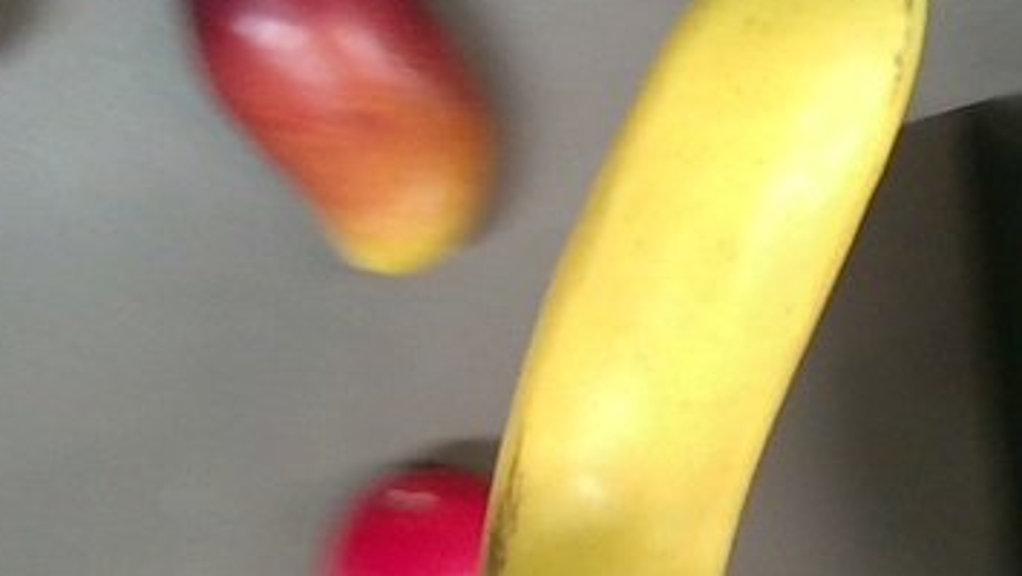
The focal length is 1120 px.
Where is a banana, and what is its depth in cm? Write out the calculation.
Position in the image: (735, 185)
Opposite edges: (519, 375), (764, 439)
Span in pixels = sqrt((764 - 519)^2 + (439 - 375)^2) = 253 px
True span ≈ 3.2 cm
Distance from the camera = focal length * true span / span in pixels = 1120 * 3.2 / 253 = 14.2 cm
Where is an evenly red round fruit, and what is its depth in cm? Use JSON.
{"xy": [401, 554], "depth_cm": 33.2}
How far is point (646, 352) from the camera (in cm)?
13.5
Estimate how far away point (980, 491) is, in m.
0.40
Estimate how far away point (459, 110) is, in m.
0.32
